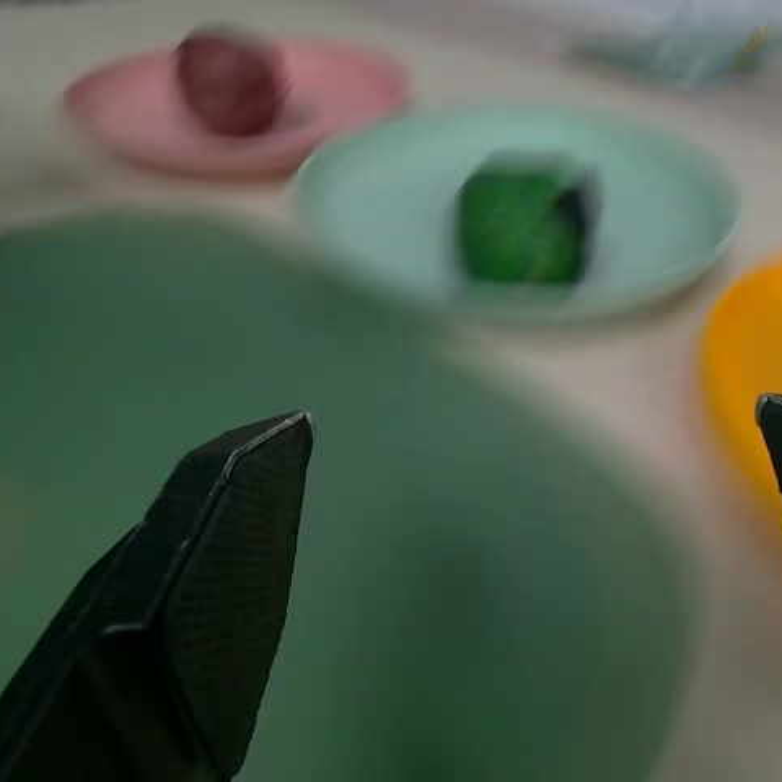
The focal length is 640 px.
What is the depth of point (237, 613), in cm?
7.0
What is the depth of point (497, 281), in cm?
23.3
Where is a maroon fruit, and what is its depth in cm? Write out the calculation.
Position in the image: (228, 72)
Edges: (178, 82), (284, 82)
Size in the image = 284 - 178 = 106 px
True size ≈ 5.6 cm
Depth = focal length × true size / size in the image = 640 × 5.6 / 106 = 33.8 cm
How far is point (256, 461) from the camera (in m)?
0.08
